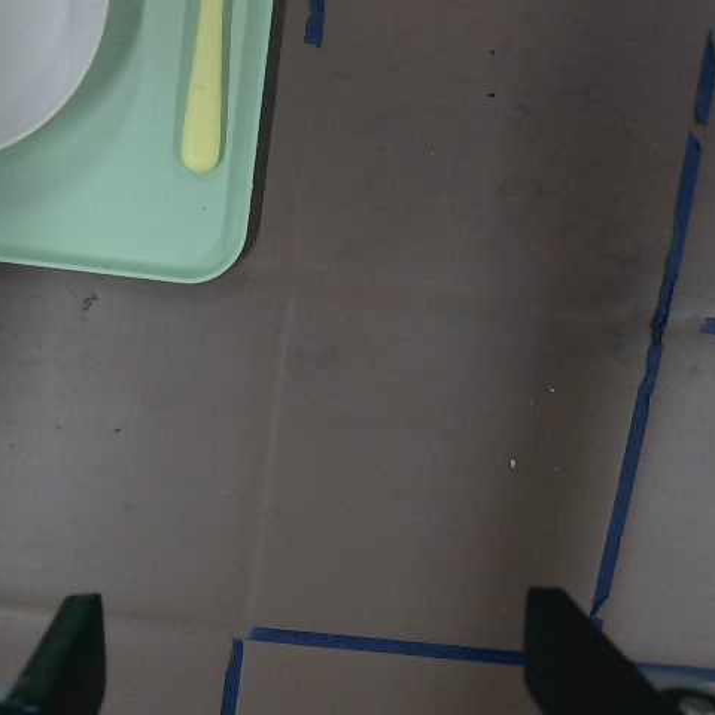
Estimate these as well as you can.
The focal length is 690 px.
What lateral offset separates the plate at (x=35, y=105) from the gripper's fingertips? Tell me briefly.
14.3 cm left.

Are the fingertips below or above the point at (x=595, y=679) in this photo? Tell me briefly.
The fingertips appear above the point at (x=595, y=679) in the photo.

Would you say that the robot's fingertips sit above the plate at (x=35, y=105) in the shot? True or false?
False.

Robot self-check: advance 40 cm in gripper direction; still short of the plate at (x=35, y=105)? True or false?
false

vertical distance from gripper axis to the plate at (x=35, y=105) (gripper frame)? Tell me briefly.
Offset is 17.7 cm up.

